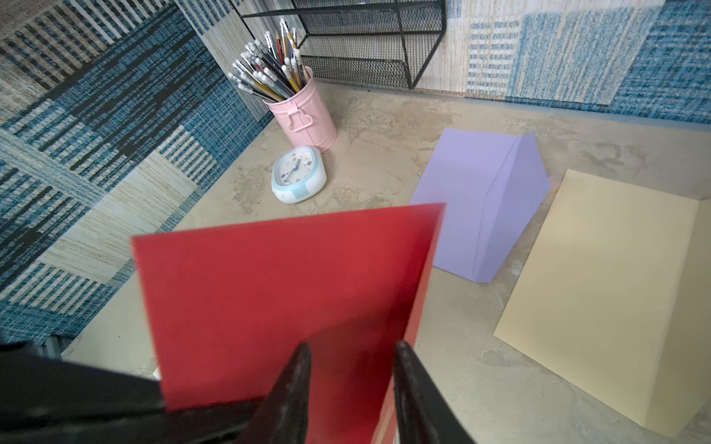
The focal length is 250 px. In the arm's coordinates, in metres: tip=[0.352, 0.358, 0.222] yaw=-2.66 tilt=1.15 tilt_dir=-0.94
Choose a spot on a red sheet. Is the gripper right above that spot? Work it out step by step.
Red sheet: pixel (250, 289)
Spot straight below the gripper: (361, 368)
Error right in the image ~ -0.022 m
Error up in the image ~ 0.014 m
Image right, in the arm's axes = (cos(yaw), sin(yaw)) = (cos(-2.66), sin(-2.66)) = (-0.886, -0.463)
Image up, in the arm's axes = (-sin(yaw), cos(yaw)) = (0.463, -0.886)
Move = error right * image right + error up * image up = -0.022 * (-0.886, -0.463) + 0.014 * (0.463, -0.886) = (0.026, -0.002) m
Target = tip + move = (0.352, 0.358) + (0.026, -0.002) = (0.378, 0.356) m
Length of the move = sqrt(0.026**2 + (-0.002)**2) = 0.026 m
Lined up (within 0.02 m)? 0.026 >= 0.02, so no
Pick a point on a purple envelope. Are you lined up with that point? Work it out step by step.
Purple envelope: pixel (485, 171)
Spot straight below the gripper: (361, 368)
Error right in the image ~ 0.139 m
Error up in the image ~ 0.250 m
Image right, in the arm's axes = (cos(yaw), sin(yaw)) = (cos(-2.66), sin(-2.66)) = (-0.886, -0.463)
Image up, in the arm's axes = (-sin(yaw), cos(yaw)) = (0.463, -0.886)
Move = error right * image right + error up * image up = 0.139 * (-0.886, -0.463) + 0.250 * (0.463, -0.886) = (-0.007, -0.286) m
Target = tip + move = (0.352, 0.358) + (-0.007, -0.286) = (0.345, 0.072) m
Length of the move = sqrt((-0.007)**2 + (-0.286)**2) = 0.286 m
Lined up (within 0.02 m)? 0.286 >= 0.02, so no
